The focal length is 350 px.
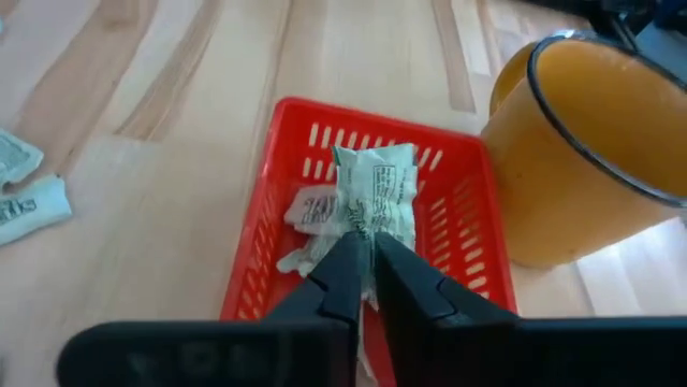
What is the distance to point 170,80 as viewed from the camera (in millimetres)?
238

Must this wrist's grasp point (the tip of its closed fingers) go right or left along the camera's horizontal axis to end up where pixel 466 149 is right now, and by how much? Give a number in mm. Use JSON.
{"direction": "right", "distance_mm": 57}

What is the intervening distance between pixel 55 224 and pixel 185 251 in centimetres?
6.5

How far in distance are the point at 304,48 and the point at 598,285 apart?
270 millimetres

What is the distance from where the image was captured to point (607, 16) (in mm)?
398

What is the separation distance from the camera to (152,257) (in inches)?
6.95

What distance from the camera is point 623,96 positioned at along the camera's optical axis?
7.89 inches

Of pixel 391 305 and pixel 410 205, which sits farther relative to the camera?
pixel 410 205

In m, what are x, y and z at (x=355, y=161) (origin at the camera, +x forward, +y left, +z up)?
(0.108, -0.005, 0.009)

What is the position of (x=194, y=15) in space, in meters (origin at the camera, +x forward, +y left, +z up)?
(0.277, 0.116, 0.140)

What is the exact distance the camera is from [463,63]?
31.8 centimetres

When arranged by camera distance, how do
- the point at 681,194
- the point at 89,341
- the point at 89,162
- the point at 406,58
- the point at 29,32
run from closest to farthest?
the point at 89,341, the point at 681,194, the point at 89,162, the point at 29,32, the point at 406,58

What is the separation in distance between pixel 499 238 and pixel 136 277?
173mm

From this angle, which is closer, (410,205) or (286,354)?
(286,354)

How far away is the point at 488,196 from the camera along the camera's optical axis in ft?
0.555

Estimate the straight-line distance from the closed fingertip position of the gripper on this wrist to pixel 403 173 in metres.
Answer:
0.026

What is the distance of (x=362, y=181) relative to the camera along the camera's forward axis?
0.355 feet

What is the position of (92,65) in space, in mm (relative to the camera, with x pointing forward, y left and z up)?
(231, 165, 84)

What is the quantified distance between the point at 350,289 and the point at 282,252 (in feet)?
0.403

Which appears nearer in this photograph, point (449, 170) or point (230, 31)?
point (449, 170)

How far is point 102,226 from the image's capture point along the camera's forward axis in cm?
17.9

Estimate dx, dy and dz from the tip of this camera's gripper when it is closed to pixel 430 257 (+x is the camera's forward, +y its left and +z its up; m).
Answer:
(0.093, -0.042, -0.019)

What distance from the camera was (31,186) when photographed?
6.86 inches

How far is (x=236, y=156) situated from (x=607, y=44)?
0.728 ft

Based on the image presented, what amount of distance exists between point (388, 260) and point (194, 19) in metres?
0.273

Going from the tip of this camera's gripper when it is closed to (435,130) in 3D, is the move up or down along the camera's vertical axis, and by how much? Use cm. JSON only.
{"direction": "up", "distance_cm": 5.1}

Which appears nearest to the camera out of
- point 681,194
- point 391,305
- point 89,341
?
point 89,341
